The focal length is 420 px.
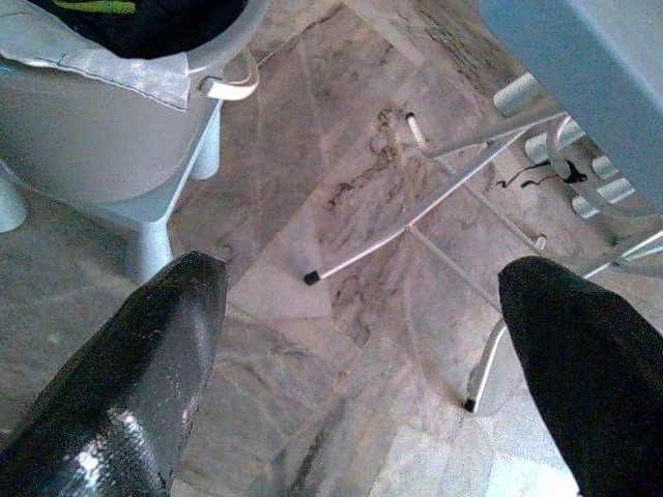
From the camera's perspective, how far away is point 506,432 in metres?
0.985

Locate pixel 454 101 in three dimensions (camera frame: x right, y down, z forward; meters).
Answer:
(0.358, -0.423, 1.231)

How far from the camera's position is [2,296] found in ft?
2.167

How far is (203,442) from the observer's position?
28.42 inches

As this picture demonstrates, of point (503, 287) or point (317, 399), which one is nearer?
point (503, 287)

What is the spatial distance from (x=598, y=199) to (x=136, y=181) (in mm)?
748

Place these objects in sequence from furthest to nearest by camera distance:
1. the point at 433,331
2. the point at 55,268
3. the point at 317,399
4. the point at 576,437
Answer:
the point at 433,331
the point at 317,399
the point at 55,268
the point at 576,437

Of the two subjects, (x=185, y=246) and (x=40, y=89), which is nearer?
(x=40, y=89)

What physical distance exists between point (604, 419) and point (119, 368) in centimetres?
7.4

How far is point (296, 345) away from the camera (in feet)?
2.752

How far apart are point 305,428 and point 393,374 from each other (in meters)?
0.224

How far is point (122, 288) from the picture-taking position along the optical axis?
0.732 m

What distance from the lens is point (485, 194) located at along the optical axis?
117.6cm

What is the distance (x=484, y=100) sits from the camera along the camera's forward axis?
1290mm

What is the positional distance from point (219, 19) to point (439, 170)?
2.851 ft

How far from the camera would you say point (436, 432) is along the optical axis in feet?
2.994

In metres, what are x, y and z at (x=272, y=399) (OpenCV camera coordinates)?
(-0.112, 0.289, 0.790)

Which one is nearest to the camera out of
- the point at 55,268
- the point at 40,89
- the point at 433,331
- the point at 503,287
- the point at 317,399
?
the point at 503,287

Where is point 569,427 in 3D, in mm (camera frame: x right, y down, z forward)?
(42, 32, 75)

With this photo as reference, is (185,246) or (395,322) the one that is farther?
(395,322)

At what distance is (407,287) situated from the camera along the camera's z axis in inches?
38.84

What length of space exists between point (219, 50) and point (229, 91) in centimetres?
3.2

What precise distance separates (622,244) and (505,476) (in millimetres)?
573
